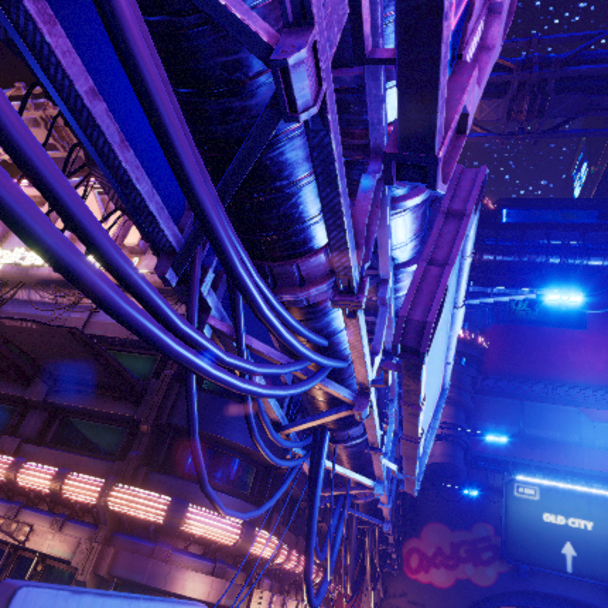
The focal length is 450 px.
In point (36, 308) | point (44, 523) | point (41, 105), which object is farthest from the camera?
point (41, 105)

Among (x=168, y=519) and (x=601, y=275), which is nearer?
(x=168, y=519)

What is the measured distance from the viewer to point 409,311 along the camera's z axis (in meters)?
5.21

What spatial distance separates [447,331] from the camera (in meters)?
9.11

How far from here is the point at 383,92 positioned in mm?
5413

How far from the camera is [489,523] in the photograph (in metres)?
30.1

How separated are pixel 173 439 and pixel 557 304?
4877 cm

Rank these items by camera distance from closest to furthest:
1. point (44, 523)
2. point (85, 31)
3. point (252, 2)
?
point (252, 2), point (85, 31), point (44, 523)

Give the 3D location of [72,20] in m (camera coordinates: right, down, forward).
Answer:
(-2.02, -2.44, 4.11)

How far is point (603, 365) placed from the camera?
1810 inches

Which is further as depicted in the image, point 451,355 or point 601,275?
point 601,275

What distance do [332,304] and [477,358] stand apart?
48.2 metres

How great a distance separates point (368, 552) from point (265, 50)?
642 inches

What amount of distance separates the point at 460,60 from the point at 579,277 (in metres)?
57.0

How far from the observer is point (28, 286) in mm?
19517

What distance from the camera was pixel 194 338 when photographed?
3.10 meters

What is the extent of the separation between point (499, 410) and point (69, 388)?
31797 millimetres

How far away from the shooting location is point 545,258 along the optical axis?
159 ft

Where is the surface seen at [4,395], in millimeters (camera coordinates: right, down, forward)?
(-11763, 3635, 17011)

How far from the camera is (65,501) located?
13334 mm

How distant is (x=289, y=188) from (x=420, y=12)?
1951 millimetres

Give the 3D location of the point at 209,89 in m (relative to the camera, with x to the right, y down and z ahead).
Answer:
(-0.70, -1.55, 3.46)

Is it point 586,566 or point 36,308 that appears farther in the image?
point 586,566
